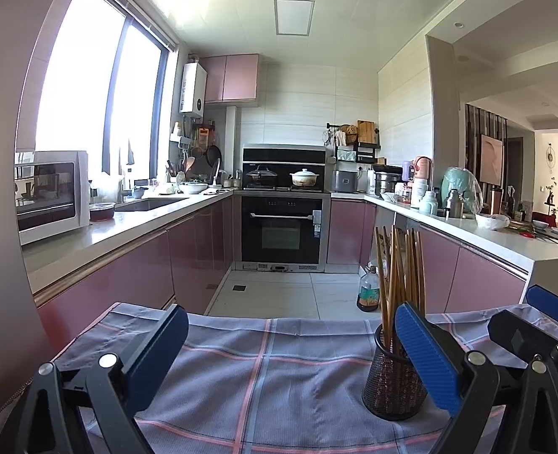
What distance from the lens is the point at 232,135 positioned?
2.765m

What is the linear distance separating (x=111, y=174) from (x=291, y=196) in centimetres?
156.1

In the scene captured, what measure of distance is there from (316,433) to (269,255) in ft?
7.674

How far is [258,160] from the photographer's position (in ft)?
9.077

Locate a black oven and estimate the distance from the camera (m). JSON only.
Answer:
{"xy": [283, 229], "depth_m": 2.476}

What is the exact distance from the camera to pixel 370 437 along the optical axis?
0.636 ft

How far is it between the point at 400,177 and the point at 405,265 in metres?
1.981

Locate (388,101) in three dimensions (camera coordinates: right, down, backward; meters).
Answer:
(1.173, -1.380, -2.400)

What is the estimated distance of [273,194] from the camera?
2396mm

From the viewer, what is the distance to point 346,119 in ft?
9.066

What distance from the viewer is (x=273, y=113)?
2776mm

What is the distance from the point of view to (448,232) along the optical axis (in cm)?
101.5

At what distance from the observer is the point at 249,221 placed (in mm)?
2459

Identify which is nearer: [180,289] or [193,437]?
[193,437]

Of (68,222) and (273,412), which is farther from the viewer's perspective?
(68,222)

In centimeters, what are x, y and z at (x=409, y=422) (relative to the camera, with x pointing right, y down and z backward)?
(14.6, 22.3, -20.3)

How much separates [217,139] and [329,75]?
5.012ft

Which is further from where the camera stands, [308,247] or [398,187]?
[308,247]
